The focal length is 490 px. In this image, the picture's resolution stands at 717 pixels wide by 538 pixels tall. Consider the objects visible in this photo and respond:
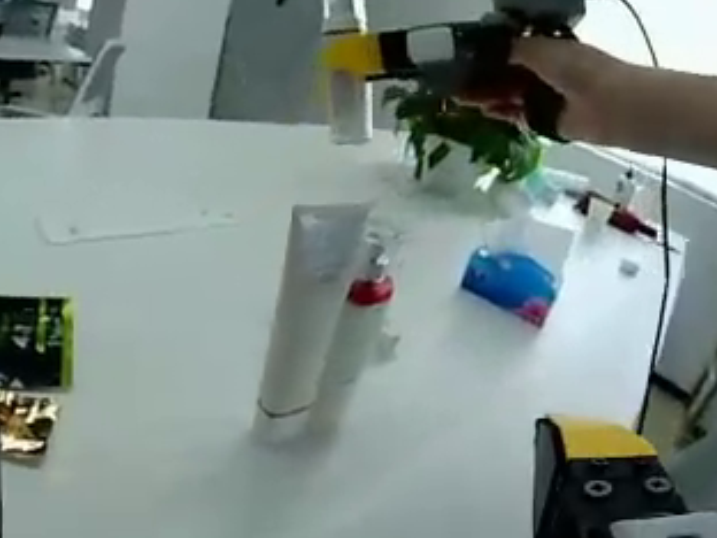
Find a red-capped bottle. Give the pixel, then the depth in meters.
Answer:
(364,320), 0.331 meters

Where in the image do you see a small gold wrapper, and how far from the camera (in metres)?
(19, 419), 0.271 metres

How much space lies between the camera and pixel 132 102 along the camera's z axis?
8.659 feet

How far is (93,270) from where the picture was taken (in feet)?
1.525

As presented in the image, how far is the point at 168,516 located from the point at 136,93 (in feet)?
9.649

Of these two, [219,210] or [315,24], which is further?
[315,24]

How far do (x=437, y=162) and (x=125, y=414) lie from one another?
902 millimetres

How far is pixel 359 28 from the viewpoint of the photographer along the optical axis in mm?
315

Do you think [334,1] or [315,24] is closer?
[334,1]

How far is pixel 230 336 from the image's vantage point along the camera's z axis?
446 millimetres

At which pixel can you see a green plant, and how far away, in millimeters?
(469, 136), 1024 millimeters

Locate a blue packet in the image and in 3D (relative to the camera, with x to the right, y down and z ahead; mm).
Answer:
(511, 281), at (208, 21, 640)

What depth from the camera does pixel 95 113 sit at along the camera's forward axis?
186.3cm

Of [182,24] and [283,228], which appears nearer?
[283,228]

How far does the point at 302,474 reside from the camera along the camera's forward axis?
1.076 feet

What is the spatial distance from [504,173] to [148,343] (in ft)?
3.125

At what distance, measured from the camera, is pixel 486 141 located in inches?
40.07

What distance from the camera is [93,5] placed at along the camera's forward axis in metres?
2.554

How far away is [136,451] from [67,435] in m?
0.051

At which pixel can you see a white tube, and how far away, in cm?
(309,309), 29.4 cm

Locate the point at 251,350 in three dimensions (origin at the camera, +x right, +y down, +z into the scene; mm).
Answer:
(-96, 77, 438)

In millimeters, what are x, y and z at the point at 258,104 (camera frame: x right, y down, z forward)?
(-774, -1296, 3629)
